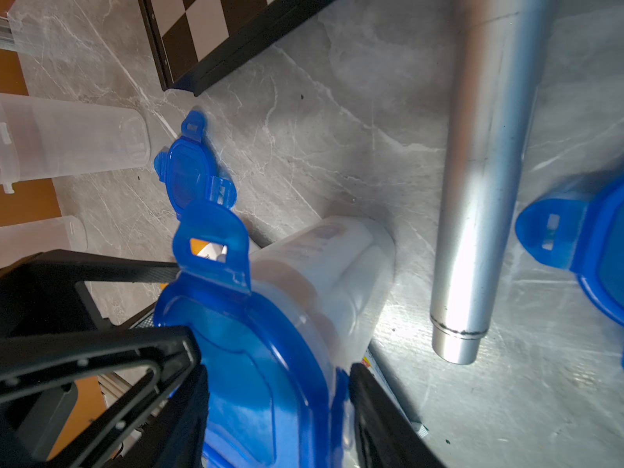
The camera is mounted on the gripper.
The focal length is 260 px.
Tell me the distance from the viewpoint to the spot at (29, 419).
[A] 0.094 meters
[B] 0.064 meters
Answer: [A] 0.094 meters
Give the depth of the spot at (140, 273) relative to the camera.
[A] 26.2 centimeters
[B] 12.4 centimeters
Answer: [B] 12.4 centimeters
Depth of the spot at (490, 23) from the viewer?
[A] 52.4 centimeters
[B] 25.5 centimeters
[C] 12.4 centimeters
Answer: [C] 12.4 centimeters
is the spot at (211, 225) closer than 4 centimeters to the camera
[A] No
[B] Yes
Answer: [A] No
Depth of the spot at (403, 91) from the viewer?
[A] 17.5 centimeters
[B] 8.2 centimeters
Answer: [A] 17.5 centimeters
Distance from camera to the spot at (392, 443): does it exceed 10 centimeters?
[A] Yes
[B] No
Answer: [B] No
